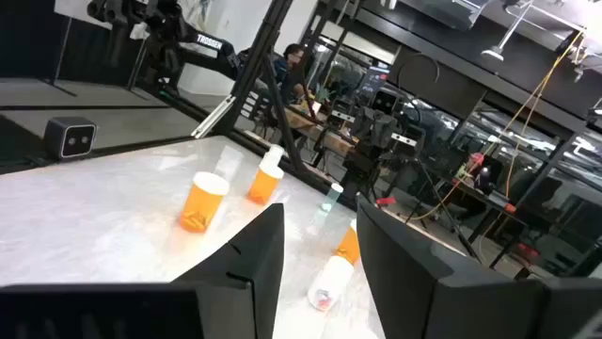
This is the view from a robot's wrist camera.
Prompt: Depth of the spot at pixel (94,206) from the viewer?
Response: 336 millimeters.

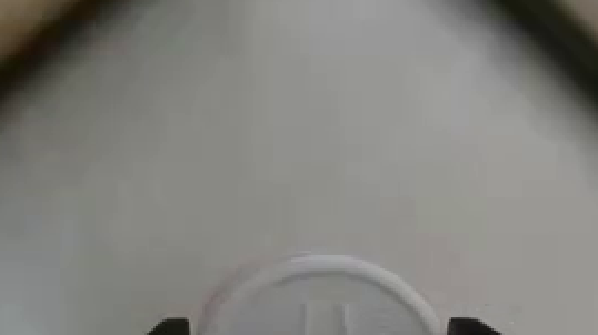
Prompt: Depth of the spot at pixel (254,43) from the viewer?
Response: 302 millimeters.

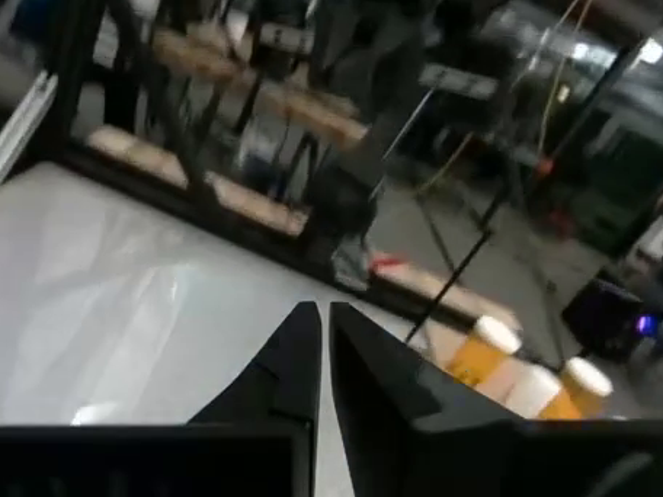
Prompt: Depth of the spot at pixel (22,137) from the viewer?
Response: 481 millimeters.

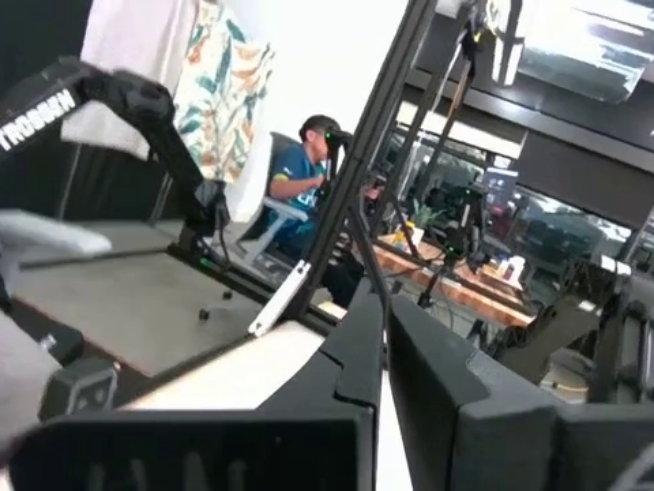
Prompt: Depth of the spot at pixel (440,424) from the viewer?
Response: 66 millimeters.

